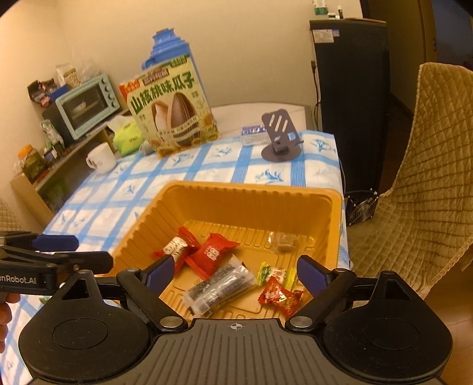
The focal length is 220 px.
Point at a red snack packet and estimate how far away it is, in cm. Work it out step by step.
Pixel: (204, 261)
Edge pixels: (194, 271), (225, 238)
Size in the image = sqrt((225 - 194)^2 + (271 - 238)^2) = 45 px
Physical size ≈ 6.2 cm
Distance = focal length * physical size / size in the image = 220 * 6.2 / 45 = 30.3 cm
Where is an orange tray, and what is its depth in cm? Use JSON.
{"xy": [244, 213], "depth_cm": 32.3}
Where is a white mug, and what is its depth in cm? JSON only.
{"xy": [100, 159], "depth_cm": 62.2}
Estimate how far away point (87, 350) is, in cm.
3.7
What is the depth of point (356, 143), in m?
0.81
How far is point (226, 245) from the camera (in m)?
0.30
